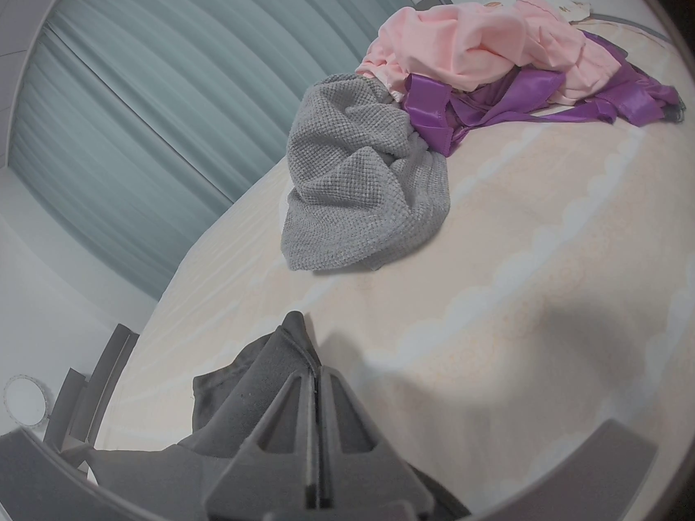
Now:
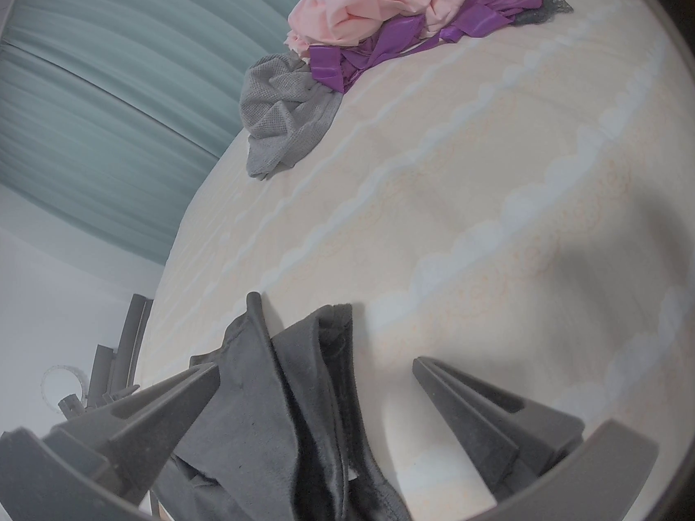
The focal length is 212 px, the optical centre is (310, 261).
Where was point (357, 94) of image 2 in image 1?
[484, 165]
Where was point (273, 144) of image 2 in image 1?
[344, 221]
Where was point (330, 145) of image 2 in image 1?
[475, 256]
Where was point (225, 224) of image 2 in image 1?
[233, 320]
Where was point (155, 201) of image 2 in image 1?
[159, 233]
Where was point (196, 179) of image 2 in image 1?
[205, 220]
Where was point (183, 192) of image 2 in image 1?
[189, 230]
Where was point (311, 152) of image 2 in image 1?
[423, 255]
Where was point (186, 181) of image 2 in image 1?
[194, 219]
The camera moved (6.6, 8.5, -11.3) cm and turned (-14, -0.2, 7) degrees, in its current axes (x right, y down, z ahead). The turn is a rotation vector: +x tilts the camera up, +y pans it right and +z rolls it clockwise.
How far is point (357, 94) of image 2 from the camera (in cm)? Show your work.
In image 1: (484, 165)
Lens distortion: too large to triangulate
Estimated depth ≈ 21.8 cm
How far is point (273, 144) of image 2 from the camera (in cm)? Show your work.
In image 1: (344, 221)
Lens distortion: too large to triangulate
Estimated depth ≈ 24.8 cm
